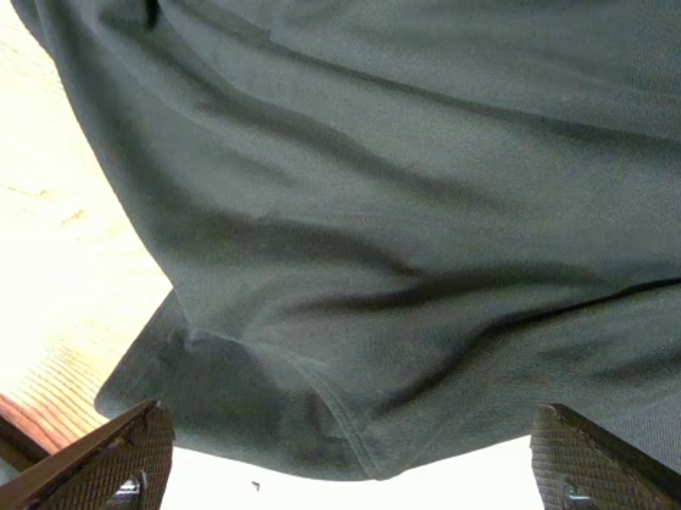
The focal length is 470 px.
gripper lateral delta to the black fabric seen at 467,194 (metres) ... 0.058 to the right
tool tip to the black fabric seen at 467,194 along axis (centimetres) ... 15.5
